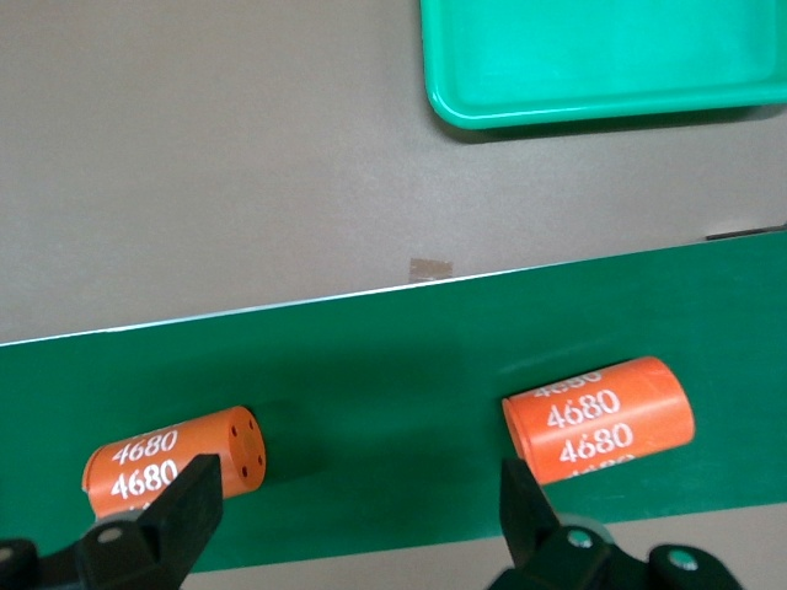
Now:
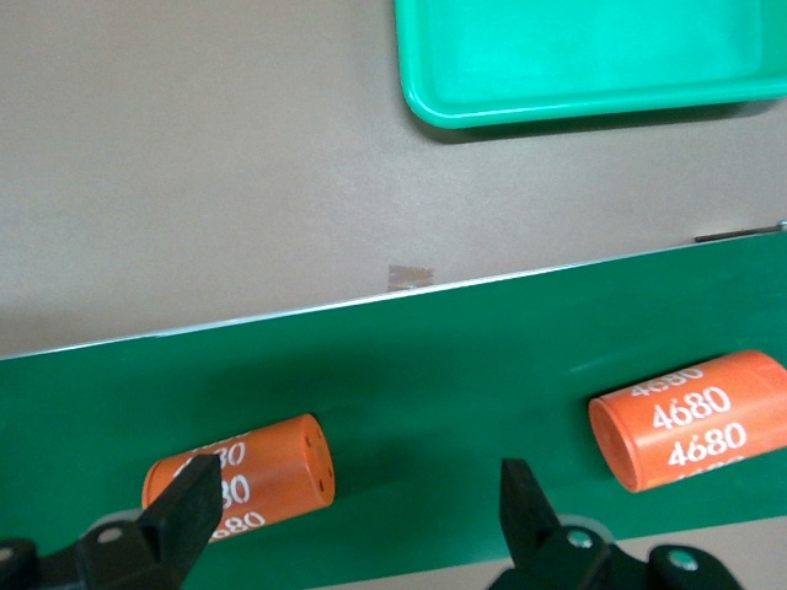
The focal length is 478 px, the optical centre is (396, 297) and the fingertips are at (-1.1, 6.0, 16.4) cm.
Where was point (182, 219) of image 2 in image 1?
[217, 211]
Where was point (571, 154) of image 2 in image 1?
[587, 154]
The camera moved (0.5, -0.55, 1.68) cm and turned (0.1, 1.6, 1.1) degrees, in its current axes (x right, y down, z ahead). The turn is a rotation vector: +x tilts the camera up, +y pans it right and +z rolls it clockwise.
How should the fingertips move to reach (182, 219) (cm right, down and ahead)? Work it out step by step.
Same point in image 1: (217, 211)
Lens distortion: small
With the camera's turn undone = (217, 211) rotated by (-0.1, -1.6, -1.1) degrees = (200, 215)
Parallax in x = 200 - 182 = 18 px
Pixels from centre = 200 - 396 = -196 px
Depth = (focal length * move right - pixels from centre * move ahead) / parallax = (478 * 0.5 - (-196) * 1.68) / 18 = (239 - (-329.28)) / 18 = 568.28 / 18 = 31.6 cm
Right of the camera: about -14.3 cm
Down from the camera: about -5.2 cm
From the fingertips = (right, down, depth) - fingertips = (-14.3, -5.2, 31.6) - (-1.1, 6.0, 16.4) = (-13.2, -11.2, 15.2) cm
Would closing now pinch that exact spot? no
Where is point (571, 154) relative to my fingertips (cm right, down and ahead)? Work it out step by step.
Same point in image 1: (587, 154)
Lens distortion: small
With the camera's turn undone = (587, 154) rotated by (-0.1, -1.6, -1.1) degrees = (569, 153)
Parallax in x = 569 - 571 = -2 px, too small to triangulate
Depth: about 30.8 cm
Right of the camera = (x - centre x) * depth / focal length = (571 - 396) * 30.8 / 478 = 11.3 cm
Down from the camera = (y - centre y) * depth / focal length = (154 - 297) * 30.8 / 478 = -9.2 cm
From the fingertips = (right, down, depth) - fingertips = (11.3, -9.2, 30.8) - (-1.1, 6.0, 16.4) = (12.4, -15.2, 14.4) cm
Would closing now pinch that exact spot? no
